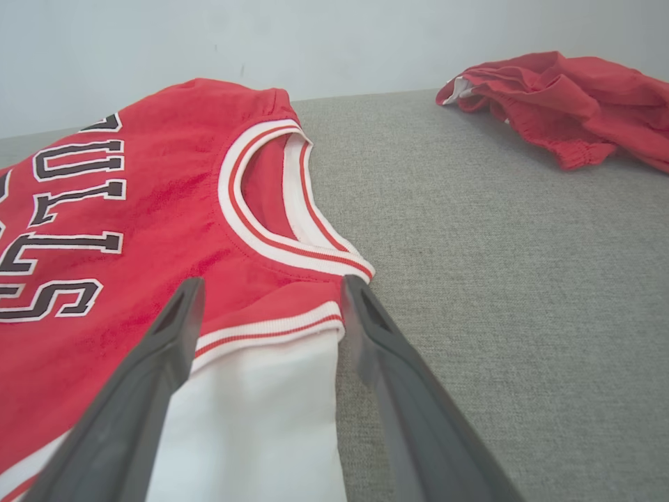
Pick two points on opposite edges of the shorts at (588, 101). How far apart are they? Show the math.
Physical size ≈ 7.0 cm
Opposite edges: (579, 167), (595, 57)
Size in pixels = √((595 - 579)² + (167 - 57)²) = 111 px
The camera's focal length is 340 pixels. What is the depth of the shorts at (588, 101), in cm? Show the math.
Depth = focal length × physical size / size in pixels = 340 × 7.0 / 111 = 21.4 cm
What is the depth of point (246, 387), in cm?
13.4
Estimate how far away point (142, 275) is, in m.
0.195
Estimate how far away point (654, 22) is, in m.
0.428
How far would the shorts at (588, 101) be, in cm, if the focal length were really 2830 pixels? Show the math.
Depth = focal length × physical size / size in pixels = 2830 × 7.0 / 111 = 178.5 cm
